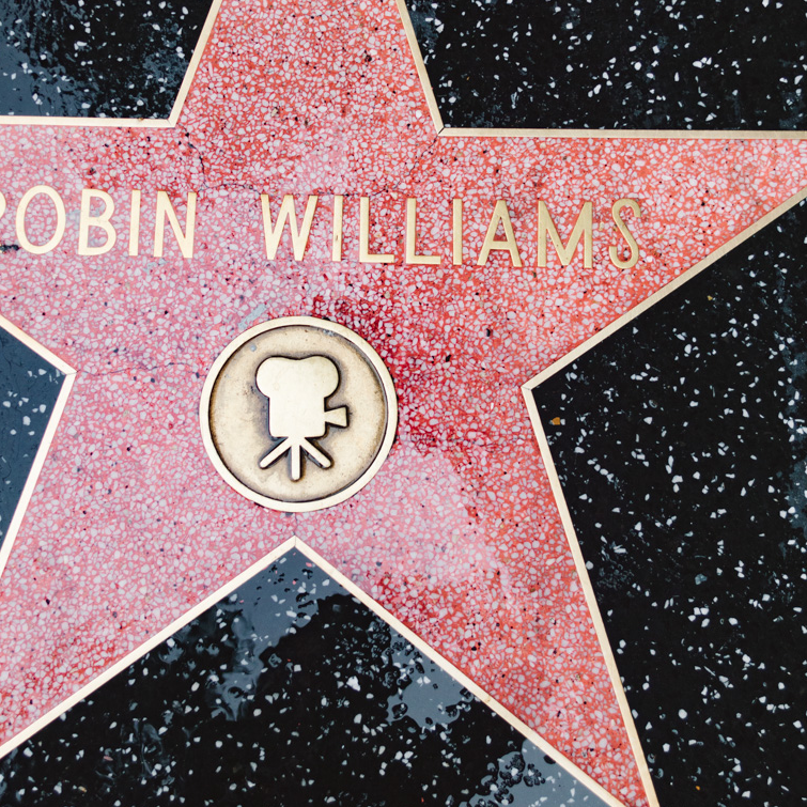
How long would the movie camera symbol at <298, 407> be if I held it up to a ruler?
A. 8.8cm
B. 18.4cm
A. 8.8cm
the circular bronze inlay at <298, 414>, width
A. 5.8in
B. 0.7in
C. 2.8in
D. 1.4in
A. 5.8in
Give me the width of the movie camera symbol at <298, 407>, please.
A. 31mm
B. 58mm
B. 58mm
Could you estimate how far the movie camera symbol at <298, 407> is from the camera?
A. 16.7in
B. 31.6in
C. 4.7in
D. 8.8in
B. 31.6in
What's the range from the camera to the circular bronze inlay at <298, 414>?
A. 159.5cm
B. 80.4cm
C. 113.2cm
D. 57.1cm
B. 80.4cm
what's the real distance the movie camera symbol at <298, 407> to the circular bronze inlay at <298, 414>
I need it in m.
0.005m
